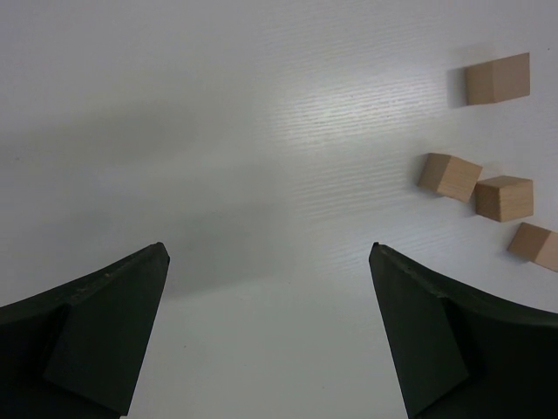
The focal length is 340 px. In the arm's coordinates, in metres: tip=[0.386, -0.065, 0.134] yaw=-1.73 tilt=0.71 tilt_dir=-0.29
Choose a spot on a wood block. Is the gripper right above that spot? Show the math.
Wood block: at (504, 196)
Going straight down, the gripper lands at: (255, 207)
Gap right in the image ≈ 0.193 m
Gap up in the image ≈ 0.009 m
Image right, in the arm's axes = (cos(yaw), sin(yaw)) = (cos(-1.73), sin(-1.73)) = (-0.159, -0.987)
Image up, in the arm's axes = (-sin(yaw), cos(yaw)) = (0.987, -0.159)
Move = gap right · image right + gap up · image up = 0.193 · (-0.159, -0.987) + 0.009 · (0.987, -0.159) = (-0.022, -0.192) m
New position = tip + move = (0.386, -0.065) + (-0.022, -0.192) = (0.364, -0.257) m
Length of the move = √((-0.022)² + (-0.192)²) = 0.193 m
Lined up (within 0.02 m)? 0.193 ≥ 0.02, so no
